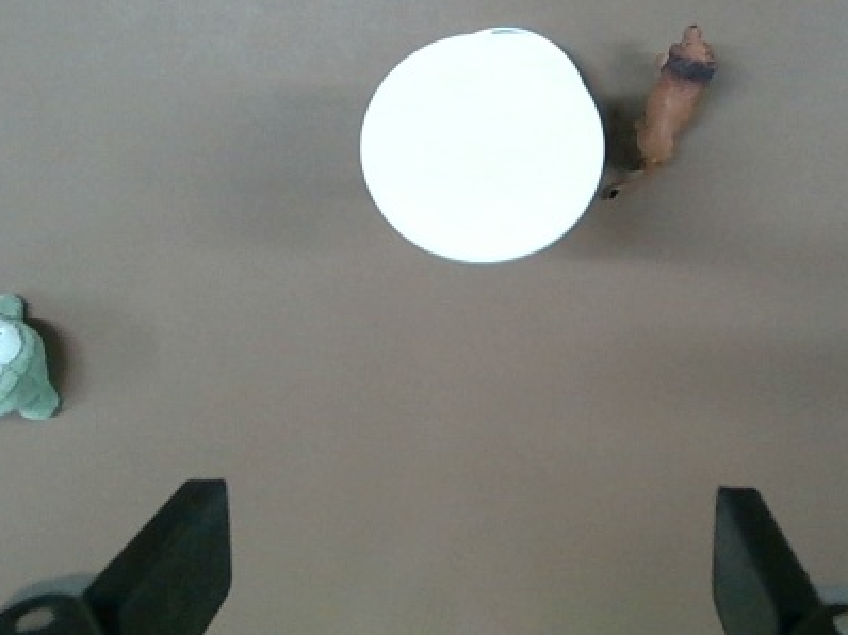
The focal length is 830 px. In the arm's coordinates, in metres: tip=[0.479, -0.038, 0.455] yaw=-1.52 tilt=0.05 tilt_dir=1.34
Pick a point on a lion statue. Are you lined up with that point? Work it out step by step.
Lion statue: pixel (674, 107)
Spot straight below the gripper: (540, 259)
Error right in the image ≈ 0.092 m
Error up in the image ≈ 0.107 m
Image right, in the arm's axes = (cos(yaw), sin(yaw)) = (cos(-1.52), sin(-1.52)) = (0.051, -0.999)
Image up, in the arm's axes = (-sin(yaw), cos(yaw)) = (0.999, 0.051)
Move = error right * image right + error up * image up = 0.092 * (0.051, -0.999) + 0.107 * (0.999, 0.051) = (0.112, -0.086) m
Goal = tip + move = (0.479, -0.038) + (0.112, -0.086) = (0.591, -0.124) m
Length of the move = sqrt(0.112^2 + (-0.086)^2) = 0.141 m
Lined up (within 0.02 m)? 0.141 >= 0.02, so no
